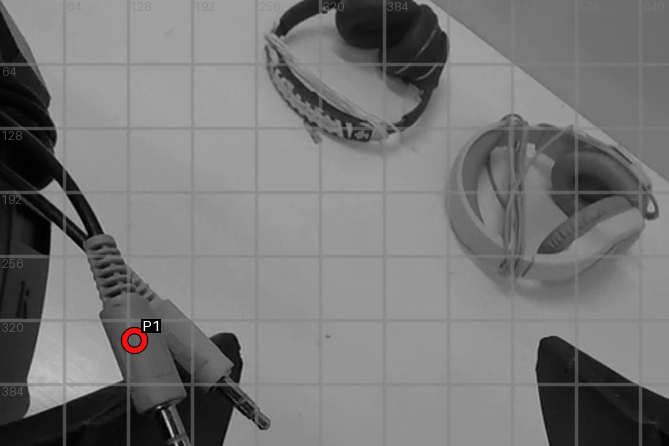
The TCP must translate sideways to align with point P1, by 4.6 cm to the left.
